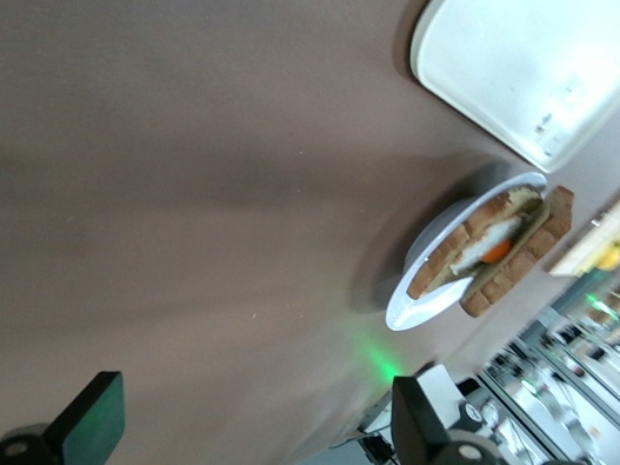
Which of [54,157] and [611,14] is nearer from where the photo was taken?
[54,157]

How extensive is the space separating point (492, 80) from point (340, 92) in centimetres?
14.8

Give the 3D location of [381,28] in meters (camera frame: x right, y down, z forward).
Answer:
(0.038, -0.108, 0.241)

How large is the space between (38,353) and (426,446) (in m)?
0.224

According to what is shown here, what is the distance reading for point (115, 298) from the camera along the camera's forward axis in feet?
0.840

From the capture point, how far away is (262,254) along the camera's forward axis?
1.040 feet

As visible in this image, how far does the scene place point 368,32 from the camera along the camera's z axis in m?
0.238

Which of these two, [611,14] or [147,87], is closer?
[147,87]

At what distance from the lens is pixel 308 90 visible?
0.786 ft

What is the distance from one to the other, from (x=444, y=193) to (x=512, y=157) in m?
0.099

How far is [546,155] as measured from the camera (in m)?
0.522

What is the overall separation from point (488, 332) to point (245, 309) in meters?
0.934

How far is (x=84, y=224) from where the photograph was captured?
20.9 cm

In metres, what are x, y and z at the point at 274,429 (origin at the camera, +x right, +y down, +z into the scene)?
(-0.048, 0.263, 0.609)

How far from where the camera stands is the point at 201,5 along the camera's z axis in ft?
0.575

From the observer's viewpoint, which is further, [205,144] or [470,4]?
[470,4]

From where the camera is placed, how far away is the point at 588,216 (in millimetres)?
901

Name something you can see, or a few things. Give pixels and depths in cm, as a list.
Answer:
- plate (411, 310): 50.2 cm
